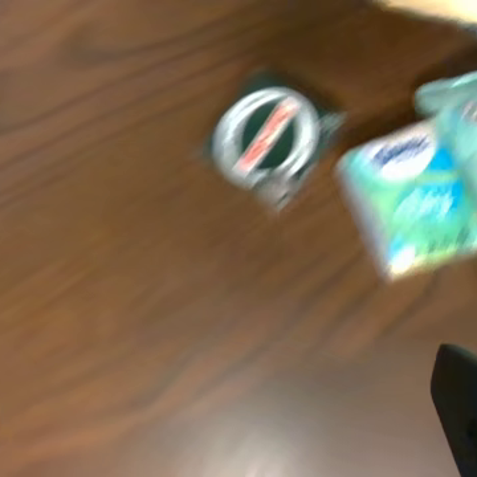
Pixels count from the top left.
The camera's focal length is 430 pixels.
In the image, to point at the small dark round-labelled pack at x=277, y=126, up or down for the end effector?
Answer:
Up
left or right of the jaws: the small dark round-labelled pack at x=277, y=126
Answer:
Right
Tell me the distance between the camera and the small dark round-labelled pack at x=277, y=126. (Unit: millimeters) A rough figure will do.
Answer:
Approx. 262 mm
